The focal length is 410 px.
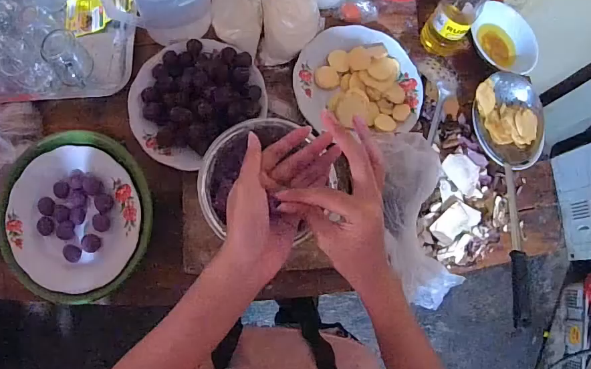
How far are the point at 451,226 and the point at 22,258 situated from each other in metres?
0.653

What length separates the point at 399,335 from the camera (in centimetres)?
36.6

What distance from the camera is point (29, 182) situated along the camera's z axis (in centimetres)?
52.2

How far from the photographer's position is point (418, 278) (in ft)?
1.842

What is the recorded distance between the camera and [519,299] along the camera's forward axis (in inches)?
58.30

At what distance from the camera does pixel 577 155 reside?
1358 millimetres

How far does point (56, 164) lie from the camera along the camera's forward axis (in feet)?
1.753

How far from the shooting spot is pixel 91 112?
0.613m

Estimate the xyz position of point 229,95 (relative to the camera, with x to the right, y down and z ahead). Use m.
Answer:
(-0.097, -0.131, 0.594)

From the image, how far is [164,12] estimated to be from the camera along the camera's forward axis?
546mm

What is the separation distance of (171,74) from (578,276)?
183.6cm

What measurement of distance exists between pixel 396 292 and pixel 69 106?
0.583 meters

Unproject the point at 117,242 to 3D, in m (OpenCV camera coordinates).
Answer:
(-0.241, 0.084, 0.526)

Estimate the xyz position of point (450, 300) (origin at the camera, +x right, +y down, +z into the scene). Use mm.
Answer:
(579, 439, 1418)

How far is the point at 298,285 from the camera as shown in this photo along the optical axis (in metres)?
0.597
